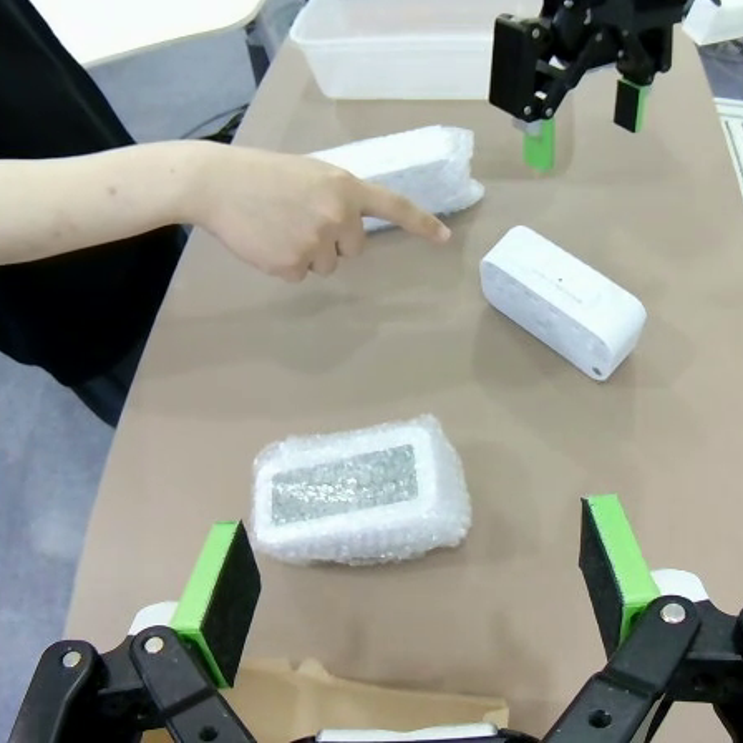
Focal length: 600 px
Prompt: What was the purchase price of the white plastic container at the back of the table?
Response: The photo cannot show what the container cost.

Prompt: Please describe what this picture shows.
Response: A person's hand points across a brown tabletop holding an unwrapped white rounded block-shaped device and two items in bubble wrap, with black and green robot grippers in view.

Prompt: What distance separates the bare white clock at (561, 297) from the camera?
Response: about 44.6 centimetres

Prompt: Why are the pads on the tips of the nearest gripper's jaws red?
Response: They are green and black, not red.

